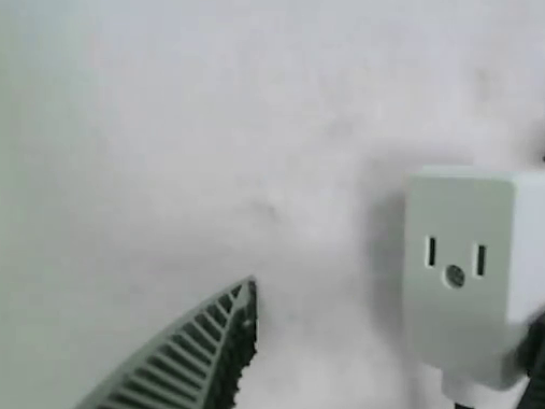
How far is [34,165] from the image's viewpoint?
134mm

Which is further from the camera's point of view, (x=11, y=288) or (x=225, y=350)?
(x=11, y=288)

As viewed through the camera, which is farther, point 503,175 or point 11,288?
point 11,288

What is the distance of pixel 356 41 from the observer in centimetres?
12.0

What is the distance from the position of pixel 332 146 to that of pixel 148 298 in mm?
67

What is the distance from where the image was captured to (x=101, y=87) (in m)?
0.128

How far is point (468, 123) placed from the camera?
12.1 centimetres

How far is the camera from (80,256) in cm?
14.0

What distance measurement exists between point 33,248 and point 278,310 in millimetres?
72

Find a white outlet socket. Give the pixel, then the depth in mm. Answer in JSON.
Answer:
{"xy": [477, 270], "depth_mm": 110}

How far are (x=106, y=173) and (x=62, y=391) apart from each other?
0.221 feet

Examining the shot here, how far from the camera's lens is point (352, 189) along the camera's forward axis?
130 mm

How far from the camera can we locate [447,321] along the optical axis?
0.114 meters

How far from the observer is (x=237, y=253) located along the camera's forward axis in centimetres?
13.6

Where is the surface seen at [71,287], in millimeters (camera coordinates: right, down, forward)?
(-58, 24, 142)

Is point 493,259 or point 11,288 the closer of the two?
point 493,259

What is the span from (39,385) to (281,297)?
0.255 ft

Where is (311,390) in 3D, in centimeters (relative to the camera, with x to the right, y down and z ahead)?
(1.1, 5.2, 13.8)
